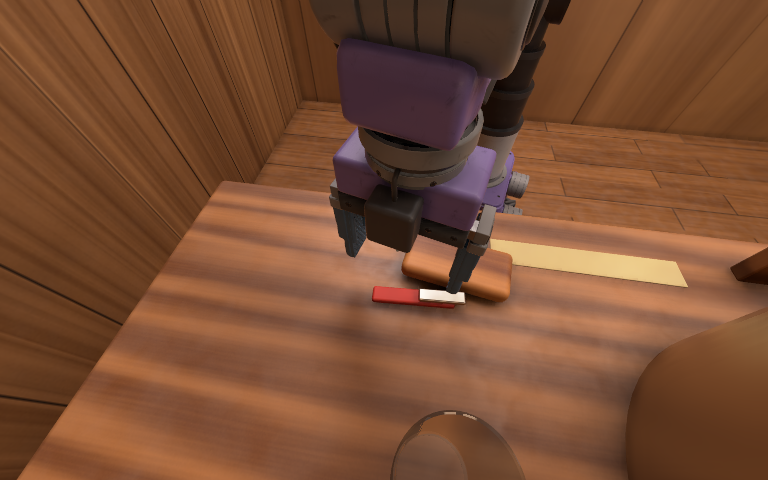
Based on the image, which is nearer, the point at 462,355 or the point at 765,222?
the point at 462,355

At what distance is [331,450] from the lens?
0.247 metres

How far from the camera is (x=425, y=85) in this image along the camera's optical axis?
0.114 meters

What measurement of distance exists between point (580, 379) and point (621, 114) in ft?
6.974

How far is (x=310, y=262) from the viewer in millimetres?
354

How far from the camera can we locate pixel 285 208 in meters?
0.404

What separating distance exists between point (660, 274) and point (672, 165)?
1.874m

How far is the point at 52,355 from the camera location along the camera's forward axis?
2.402 feet

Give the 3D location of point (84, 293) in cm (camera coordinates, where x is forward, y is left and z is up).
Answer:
(78.7, 80.0, -14.3)

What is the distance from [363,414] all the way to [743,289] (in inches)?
17.53

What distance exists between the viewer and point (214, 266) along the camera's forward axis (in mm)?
350

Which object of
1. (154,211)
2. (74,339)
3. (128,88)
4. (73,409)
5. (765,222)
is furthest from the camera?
(765,222)

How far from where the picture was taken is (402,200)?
174 mm

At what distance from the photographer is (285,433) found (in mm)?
253

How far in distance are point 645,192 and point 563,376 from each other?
5.709ft

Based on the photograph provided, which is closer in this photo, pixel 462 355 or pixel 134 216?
pixel 462 355

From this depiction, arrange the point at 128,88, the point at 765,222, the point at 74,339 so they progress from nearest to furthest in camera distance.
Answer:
the point at 74,339 < the point at 128,88 < the point at 765,222

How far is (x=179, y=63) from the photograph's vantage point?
3.252ft

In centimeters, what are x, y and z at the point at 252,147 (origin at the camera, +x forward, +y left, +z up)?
(148.4, 66.2, 46.6)

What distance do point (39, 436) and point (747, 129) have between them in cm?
333.7

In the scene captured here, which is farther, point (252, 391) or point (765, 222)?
point (765, 222)

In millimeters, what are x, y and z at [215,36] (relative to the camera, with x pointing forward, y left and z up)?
(1138, 650, 785)

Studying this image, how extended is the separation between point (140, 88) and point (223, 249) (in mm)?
856
